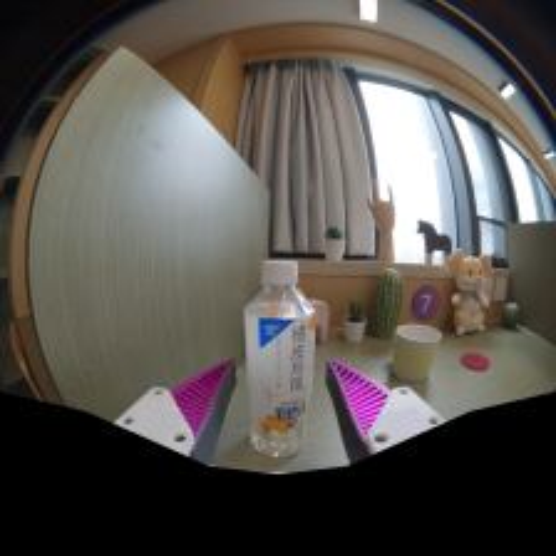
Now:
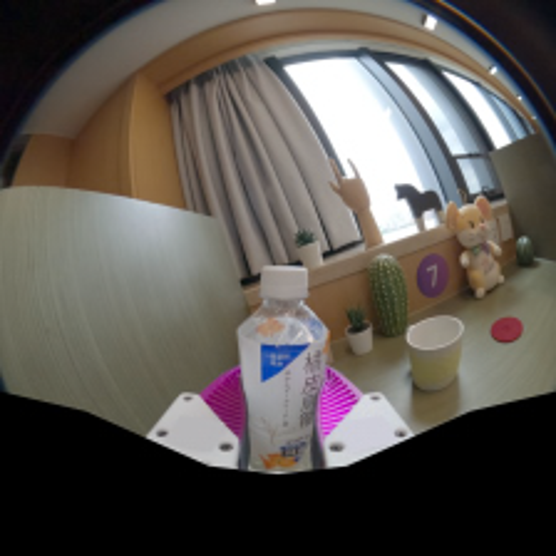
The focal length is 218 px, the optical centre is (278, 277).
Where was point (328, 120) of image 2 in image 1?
[381, 143]
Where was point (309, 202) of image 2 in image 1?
[342, 208]
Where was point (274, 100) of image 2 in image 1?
[341, 109]
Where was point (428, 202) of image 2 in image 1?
[441, 244]
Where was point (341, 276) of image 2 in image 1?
[353, 275]
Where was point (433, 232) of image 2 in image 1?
[436, 268]
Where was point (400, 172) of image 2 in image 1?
[427, 211]
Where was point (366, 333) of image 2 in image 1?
[360, 326]
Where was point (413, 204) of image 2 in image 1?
[428, 241]
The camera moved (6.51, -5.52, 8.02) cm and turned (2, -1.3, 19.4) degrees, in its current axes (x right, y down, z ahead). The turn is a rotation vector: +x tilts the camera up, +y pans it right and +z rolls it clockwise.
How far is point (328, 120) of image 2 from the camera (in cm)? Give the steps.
Match in image 1: (381, 143)
Lens distortion: too large to triangulate
Depth by eye ≈ 99.8 cm
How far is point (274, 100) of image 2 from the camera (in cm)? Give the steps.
Match in image 1: (341, 109)
Lens distortion: too large to triangulate
Depth by eye ≈ 79.2 cm
